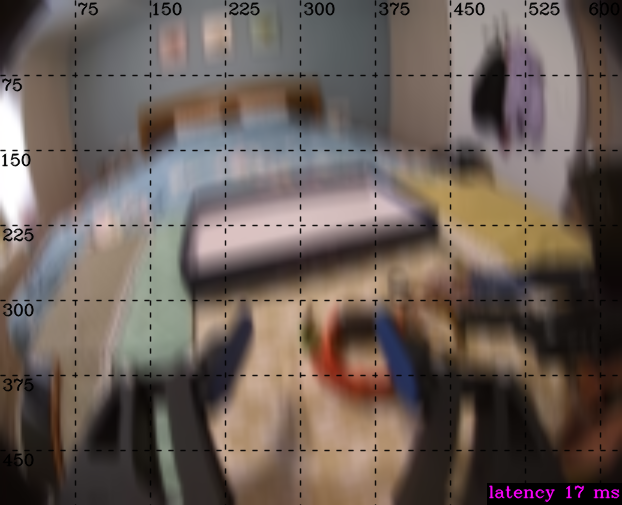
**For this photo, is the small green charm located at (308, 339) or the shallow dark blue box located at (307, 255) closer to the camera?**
the small green charm

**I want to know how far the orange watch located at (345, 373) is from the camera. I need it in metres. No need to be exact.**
approximately 0.12 m

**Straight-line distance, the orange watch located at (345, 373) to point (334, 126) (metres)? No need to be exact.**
approximately 2.58 m

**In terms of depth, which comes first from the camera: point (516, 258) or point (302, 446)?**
point (302, 446)

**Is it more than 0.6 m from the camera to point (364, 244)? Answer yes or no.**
no

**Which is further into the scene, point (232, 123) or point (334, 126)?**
point (334, 126)

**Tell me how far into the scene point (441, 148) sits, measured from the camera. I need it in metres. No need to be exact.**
approximately 1.82 m

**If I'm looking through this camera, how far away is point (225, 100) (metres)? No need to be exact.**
approximately 1.78 m

